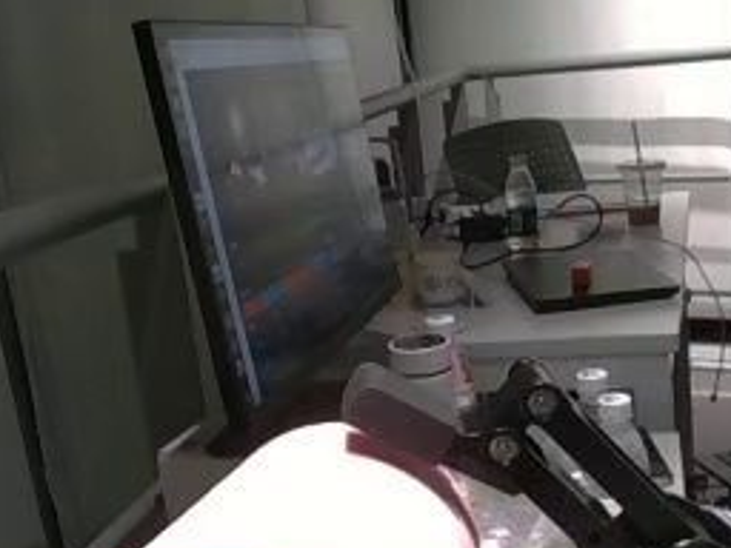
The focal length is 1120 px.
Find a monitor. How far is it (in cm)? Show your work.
Position in the image: (261, 124)
Edge pixels: (239, 25), (317, 367)
Size in pixels = sqrt((317 - 239)^2 + (367 - 25)^2) = 351 px
Real size: about 34.9 cm
Distance from the camera = focal length * real size / size in pixels = 1120 * 34.9 / 351 = 111.4 cm
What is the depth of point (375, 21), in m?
2.933
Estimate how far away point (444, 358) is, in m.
1.086
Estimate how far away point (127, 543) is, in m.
1.163
